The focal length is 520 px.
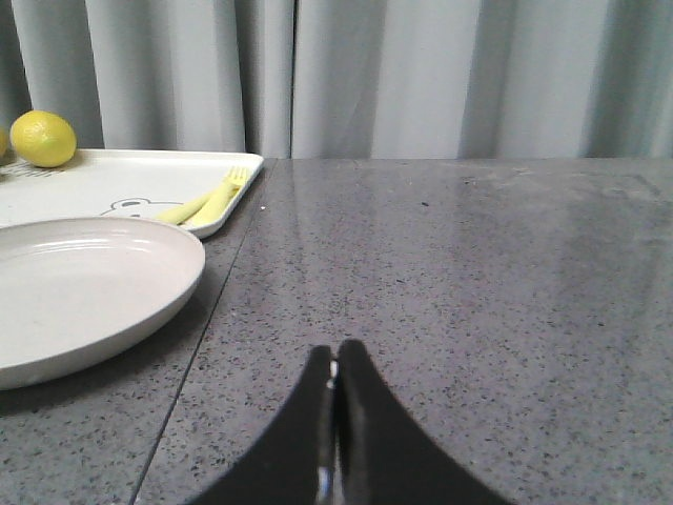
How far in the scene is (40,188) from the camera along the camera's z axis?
55.0 centimetres

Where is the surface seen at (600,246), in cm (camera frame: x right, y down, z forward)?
(22.0, 0.5, 43.0)

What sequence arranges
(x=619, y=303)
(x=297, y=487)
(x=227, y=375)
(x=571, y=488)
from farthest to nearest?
(x=619, y=303)
(x=227, y=375)
(x=571, y=488)
(x=297, y=487)

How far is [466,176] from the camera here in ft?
2.069

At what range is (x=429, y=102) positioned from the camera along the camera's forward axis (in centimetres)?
68.9

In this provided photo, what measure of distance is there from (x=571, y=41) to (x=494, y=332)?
51.2cm

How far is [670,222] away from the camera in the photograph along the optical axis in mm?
484

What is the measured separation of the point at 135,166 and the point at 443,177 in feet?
1.228

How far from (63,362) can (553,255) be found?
13.70 inches

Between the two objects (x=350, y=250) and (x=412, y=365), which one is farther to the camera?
(x=350, y=250)

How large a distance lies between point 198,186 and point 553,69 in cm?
48.0

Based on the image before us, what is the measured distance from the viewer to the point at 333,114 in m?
0.697

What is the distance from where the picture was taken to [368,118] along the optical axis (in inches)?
28.12

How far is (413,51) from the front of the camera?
2.196ft

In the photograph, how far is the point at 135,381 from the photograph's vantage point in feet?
0.869

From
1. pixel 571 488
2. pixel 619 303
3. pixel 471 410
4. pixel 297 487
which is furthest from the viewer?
pixel 619 303

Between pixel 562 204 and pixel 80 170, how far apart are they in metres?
0.540

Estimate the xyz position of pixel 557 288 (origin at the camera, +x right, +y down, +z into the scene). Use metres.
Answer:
(0.155, 0.034, 0.361)

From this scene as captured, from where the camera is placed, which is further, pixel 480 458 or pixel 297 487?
pixel 480 458

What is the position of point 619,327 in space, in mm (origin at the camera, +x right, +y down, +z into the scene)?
(173, 53, 316)

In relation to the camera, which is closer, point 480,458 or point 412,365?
point 480,458

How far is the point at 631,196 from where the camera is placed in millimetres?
559

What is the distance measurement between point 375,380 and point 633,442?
0.196 metres
